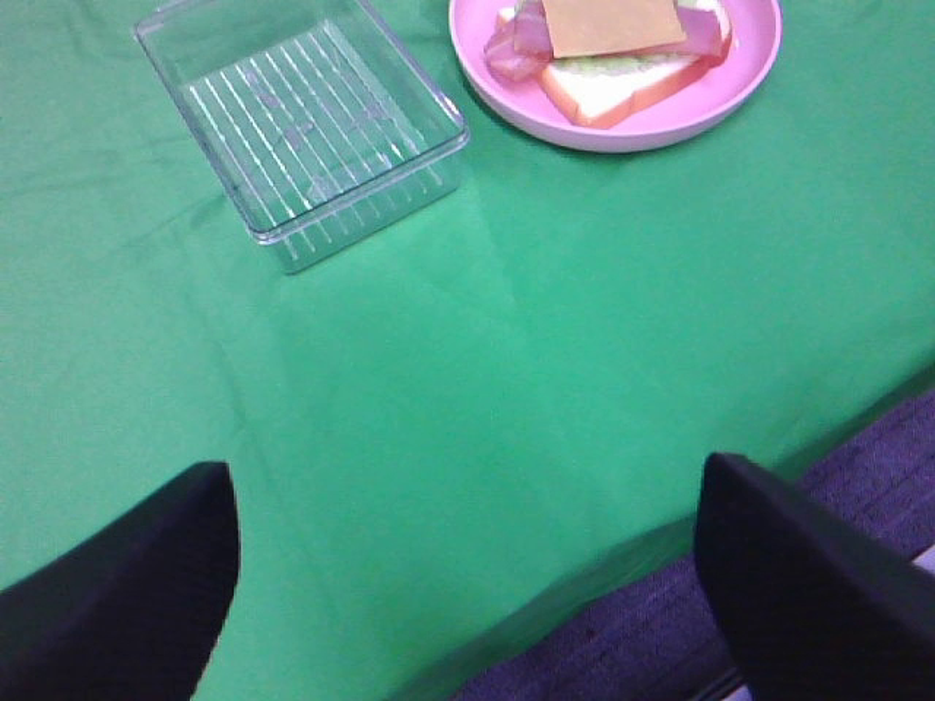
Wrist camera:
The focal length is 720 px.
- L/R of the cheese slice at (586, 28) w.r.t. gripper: Right.
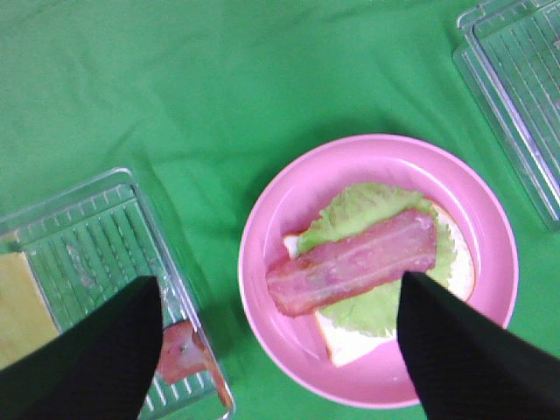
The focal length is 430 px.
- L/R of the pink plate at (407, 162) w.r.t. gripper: Right.
